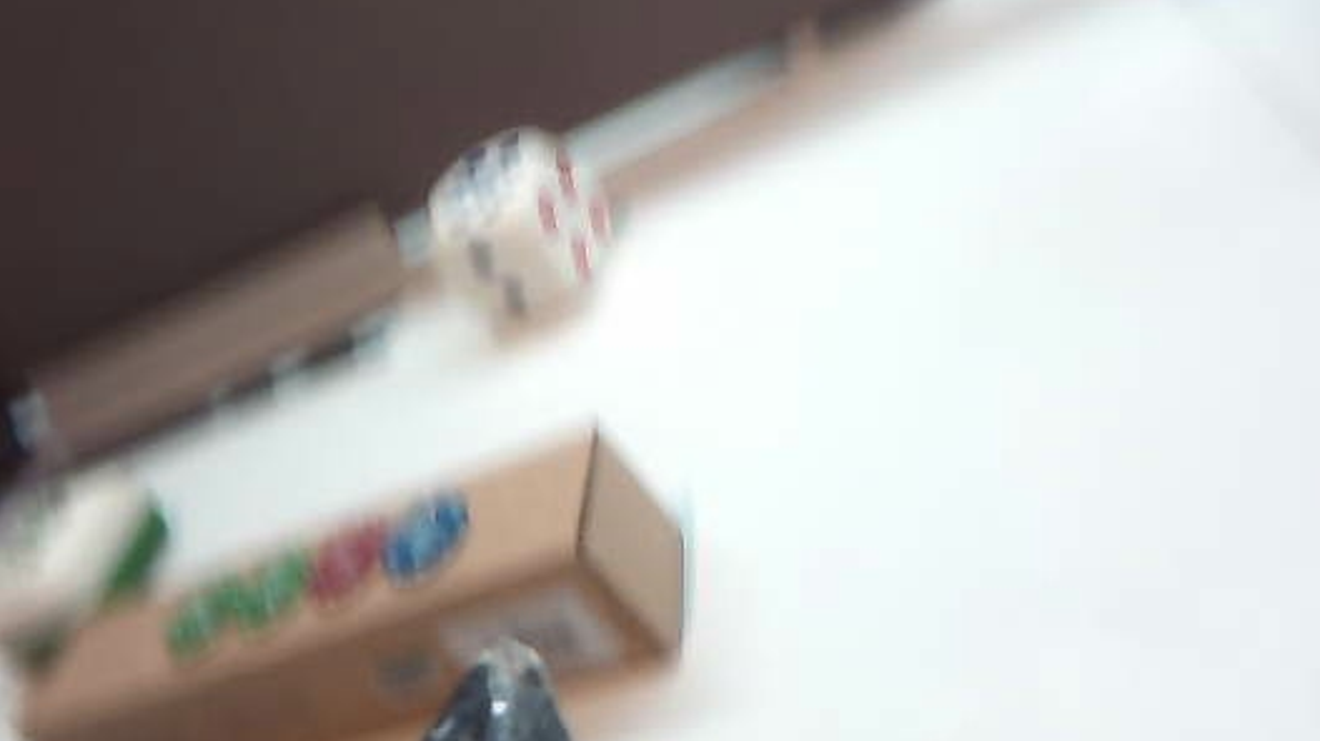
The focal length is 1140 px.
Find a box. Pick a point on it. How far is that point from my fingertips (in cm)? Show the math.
Where the fingertips would meet: pixel (506, 667), depth ≈ 9.6 cm
Box: pixel (552, 551), depth ≈ 39.6 cm
Ahead = object depth - fingertip depth = 39.6 - 9.6 = 30.0 cm
Right of the fingertips ≈ -1.2 cm
Down from the fingertips ≈ 7.7 cm
Distance = √(ahead² + right² + down²) = √(30.0² + (-1.2)² + 7.7²) = 31.0 cm
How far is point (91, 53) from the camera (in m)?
0.801
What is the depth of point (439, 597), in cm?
41.0
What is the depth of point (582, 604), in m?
0.401
